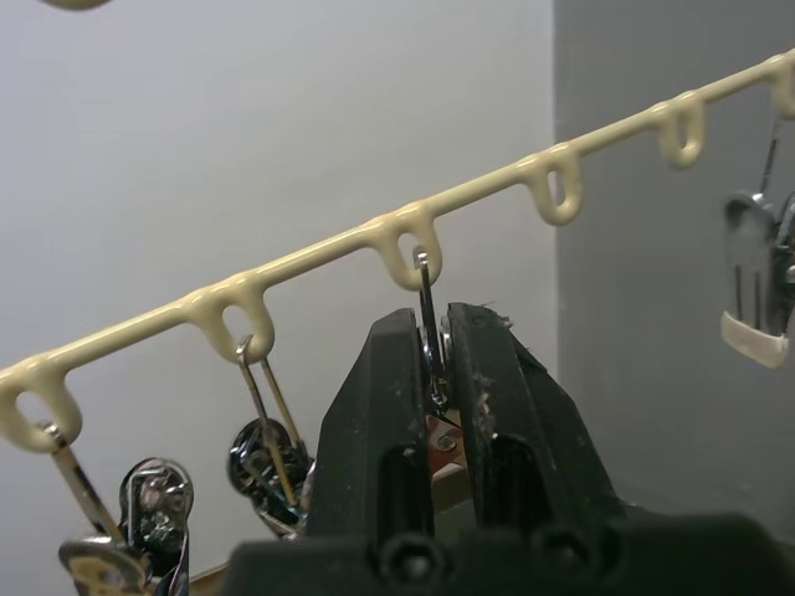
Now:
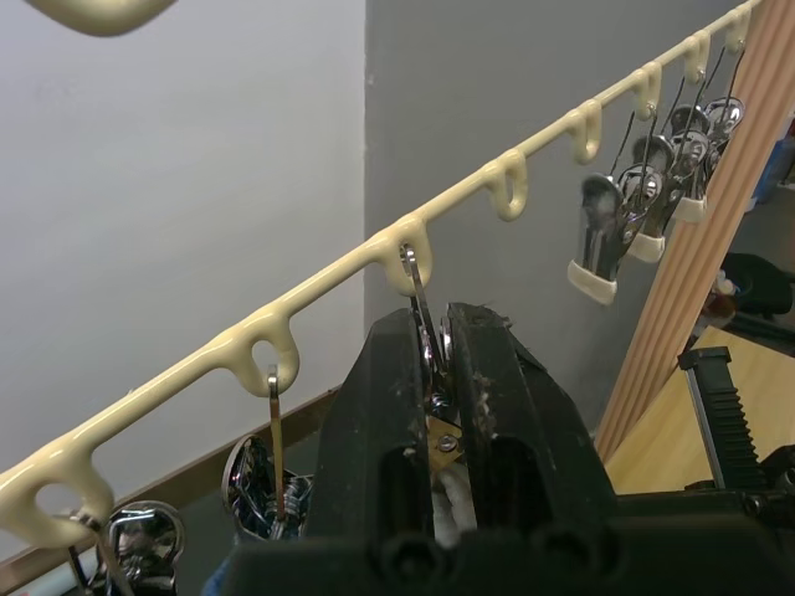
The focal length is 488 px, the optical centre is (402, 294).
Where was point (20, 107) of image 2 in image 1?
[263, 186]
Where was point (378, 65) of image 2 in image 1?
[565, 112]
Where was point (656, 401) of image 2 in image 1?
out of view
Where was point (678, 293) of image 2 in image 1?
out of view
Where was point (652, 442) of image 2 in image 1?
out of view
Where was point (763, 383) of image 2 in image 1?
out of view
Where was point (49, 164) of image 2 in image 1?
[279, 230]
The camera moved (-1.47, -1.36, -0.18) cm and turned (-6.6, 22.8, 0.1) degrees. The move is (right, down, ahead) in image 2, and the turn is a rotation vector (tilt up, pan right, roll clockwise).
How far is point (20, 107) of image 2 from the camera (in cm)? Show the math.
Match in image 1: (263, 186)
Lens distortion: too large to triangulate
Depth by eye ≈ 57.4 cm
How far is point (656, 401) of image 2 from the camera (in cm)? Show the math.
Match in image 1: out of view, so can't triangulate
Depth by eye ≈ 41.9 cm
